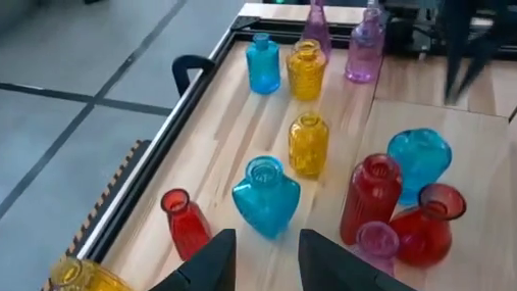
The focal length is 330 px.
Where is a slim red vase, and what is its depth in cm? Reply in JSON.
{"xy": [189, 224], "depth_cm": 42.9}
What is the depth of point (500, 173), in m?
0.445
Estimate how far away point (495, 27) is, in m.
0.262
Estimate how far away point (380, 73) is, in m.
0.672
